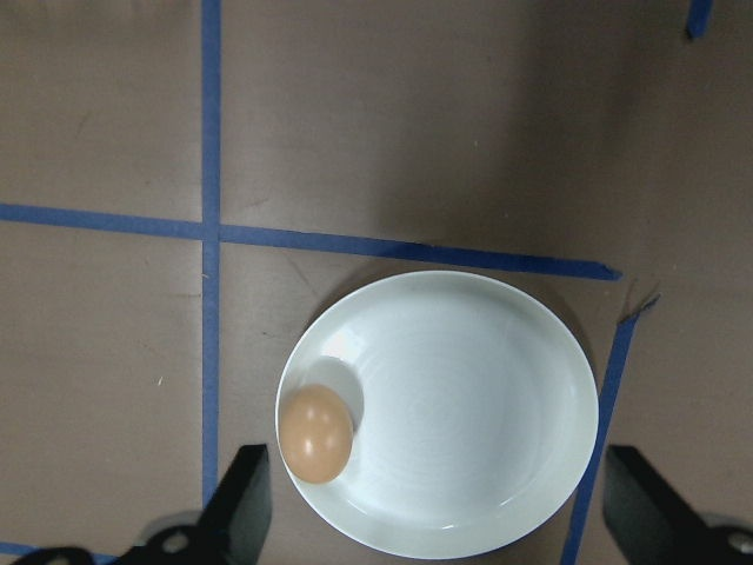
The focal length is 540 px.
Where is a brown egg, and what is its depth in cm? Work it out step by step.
Pixel: (314, 417)
Endpoints: (315, 385), (315, 483)
Size in pixels = 483 - 385 = 98 px
Physical size ~ 5.4 cm
Distance = focal length * physical size / size in pixels = 540 * 5.4 / 98 = 29.8 cm
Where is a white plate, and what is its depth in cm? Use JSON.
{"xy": [464, 381], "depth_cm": 31.6}
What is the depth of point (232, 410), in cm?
33.3
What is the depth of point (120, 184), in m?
0.296
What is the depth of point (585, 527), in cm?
34.8
